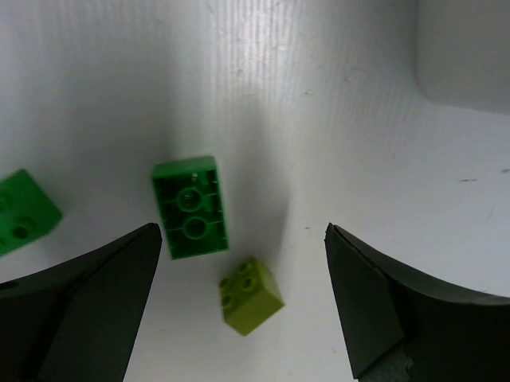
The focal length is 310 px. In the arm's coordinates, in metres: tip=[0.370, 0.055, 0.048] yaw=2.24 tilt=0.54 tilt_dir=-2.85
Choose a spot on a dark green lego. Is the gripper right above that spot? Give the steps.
Dark green lego: pixel (29, 215)
Going straight down, the gripper lands at: (231, 201)
Gap right in the picture ≈ -0.098 m
Gap up in the picture ≈ 0.008 m (measured in the arm's xy plane; from this camera angle, the point appears below the landing spot)
Picture right, in the arm's axes = (cos(yaw), sin(yaw)) = (cos(2.24), sin(2.24)) = (-0.620, 0.784)
Picture up, in the arm's axes = (-sin(yaw), cos(yaw)) = (-0.784, -0.620)
Move = gap right × picture right + gap up × picture up = -0.098 × (-0.620, 0.784) + 0.008 × (-0.784, -0.620) = (0.054, -0.082) m
Target = tip + move = (0.370, 0.055) + (0.054, -0.082) = (0.424, -0.027) m
Length of the move = √(0.054² + (-0.082)²) = 0.098 m
Lined up (within 0.02 m)? 0.098 ≥ 0.02, so no
